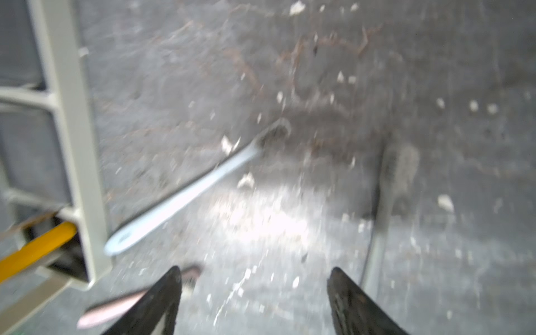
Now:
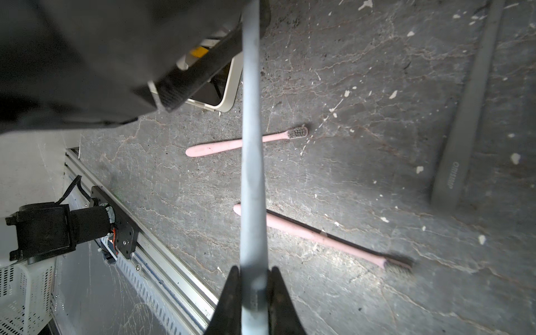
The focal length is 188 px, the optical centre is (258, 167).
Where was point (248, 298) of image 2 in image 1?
moved
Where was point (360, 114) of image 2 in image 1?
[265, 294]
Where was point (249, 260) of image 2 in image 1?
moved
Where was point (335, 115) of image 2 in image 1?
[239, 293]
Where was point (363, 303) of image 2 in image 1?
out of view
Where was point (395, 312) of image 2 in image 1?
out of view
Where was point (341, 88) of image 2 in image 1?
[238, 268]
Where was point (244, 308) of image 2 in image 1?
moved
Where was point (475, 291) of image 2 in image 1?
out of view
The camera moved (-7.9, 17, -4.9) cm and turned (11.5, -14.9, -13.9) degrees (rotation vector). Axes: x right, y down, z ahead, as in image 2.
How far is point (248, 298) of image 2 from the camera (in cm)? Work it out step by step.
Match in image 1: it moved, so can't triangulate
Depth by eye ~ 8.3 cm
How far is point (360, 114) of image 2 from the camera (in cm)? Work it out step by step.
Match in image 1: (265, 294)
Lens distortion: small, but non-square pixels can throw off triangulation
Depth by eye ~ 17.2 cm
